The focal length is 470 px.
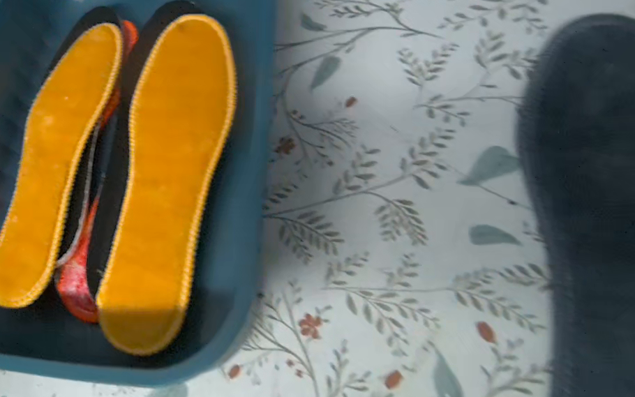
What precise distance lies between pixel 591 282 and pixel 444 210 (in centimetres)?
6.9

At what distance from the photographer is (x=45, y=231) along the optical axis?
0.947ft

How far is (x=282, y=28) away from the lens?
37.4 cm

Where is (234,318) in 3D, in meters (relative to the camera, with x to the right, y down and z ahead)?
(-0.039, 0.051, 0.216)

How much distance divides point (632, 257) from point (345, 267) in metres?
0.128

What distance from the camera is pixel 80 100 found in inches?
12.89

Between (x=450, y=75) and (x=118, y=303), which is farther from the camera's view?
(x=450, y=75)

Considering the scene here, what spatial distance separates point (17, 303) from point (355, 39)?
0.293 metres

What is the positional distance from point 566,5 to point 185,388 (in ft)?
1.046

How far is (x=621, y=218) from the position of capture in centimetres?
28.6

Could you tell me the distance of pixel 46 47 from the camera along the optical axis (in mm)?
391

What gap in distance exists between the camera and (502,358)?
0.888ft

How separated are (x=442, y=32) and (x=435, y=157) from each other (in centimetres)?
8.8

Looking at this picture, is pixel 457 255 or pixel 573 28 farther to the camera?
pixel 573 28

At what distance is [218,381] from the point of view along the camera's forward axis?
0.276 m

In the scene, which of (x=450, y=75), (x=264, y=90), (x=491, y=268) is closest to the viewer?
(x=264, y=90)

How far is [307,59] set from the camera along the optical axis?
35.9cm

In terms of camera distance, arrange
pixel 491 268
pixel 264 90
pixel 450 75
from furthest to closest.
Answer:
pixel 450 75, pixel 491 268, pixel 264 90

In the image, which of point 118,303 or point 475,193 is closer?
point 118,303

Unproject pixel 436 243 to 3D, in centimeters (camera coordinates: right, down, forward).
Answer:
(6.0, 2.3, 29.6)

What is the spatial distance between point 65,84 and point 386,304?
0.919 ft

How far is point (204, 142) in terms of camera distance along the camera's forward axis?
0.305m

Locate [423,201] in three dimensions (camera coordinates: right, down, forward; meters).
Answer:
(0.056, 0.001, 0.306)
